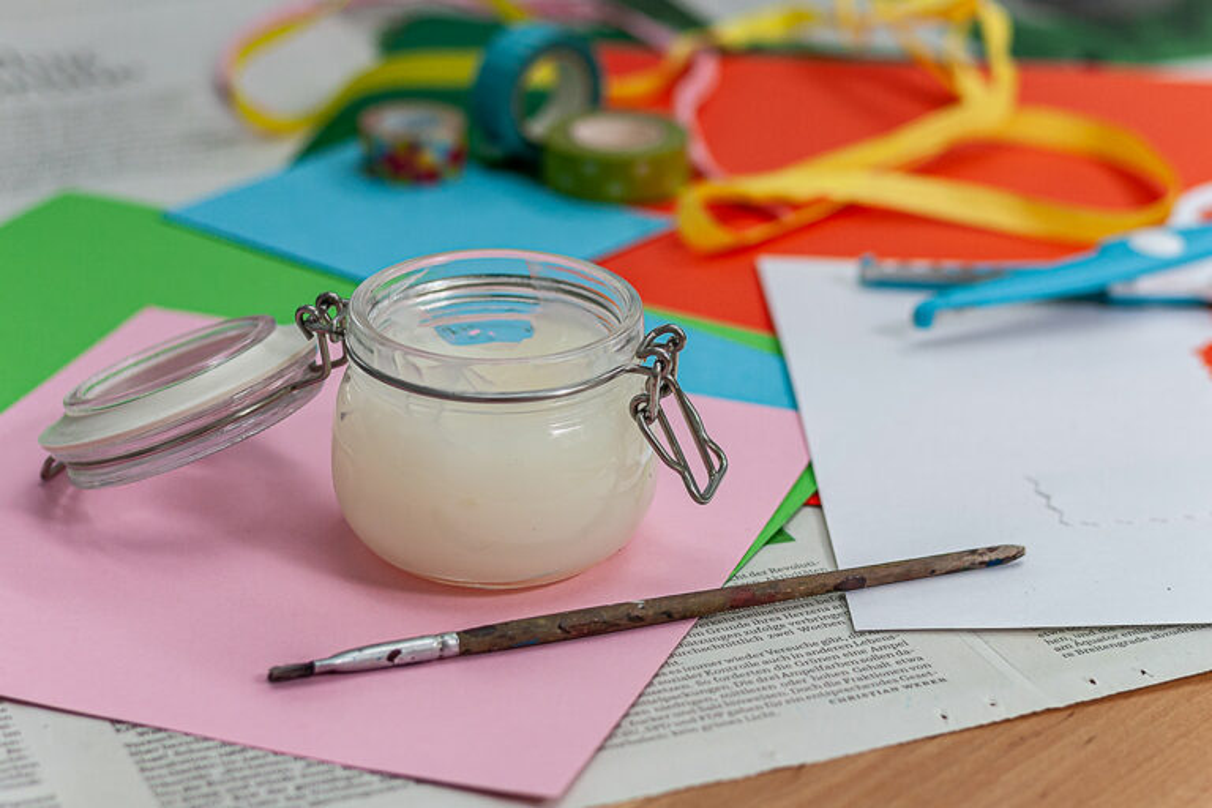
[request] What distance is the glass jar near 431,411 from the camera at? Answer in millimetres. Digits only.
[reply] 474
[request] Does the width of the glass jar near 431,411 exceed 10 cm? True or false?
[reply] false
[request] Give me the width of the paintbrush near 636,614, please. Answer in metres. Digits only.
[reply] 0.006
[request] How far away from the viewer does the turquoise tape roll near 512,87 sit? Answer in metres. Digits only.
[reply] 0.775
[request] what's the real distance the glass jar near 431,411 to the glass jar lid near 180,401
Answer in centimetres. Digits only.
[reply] 5.9
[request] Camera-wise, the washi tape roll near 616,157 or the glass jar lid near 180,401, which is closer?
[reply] glass jar lid
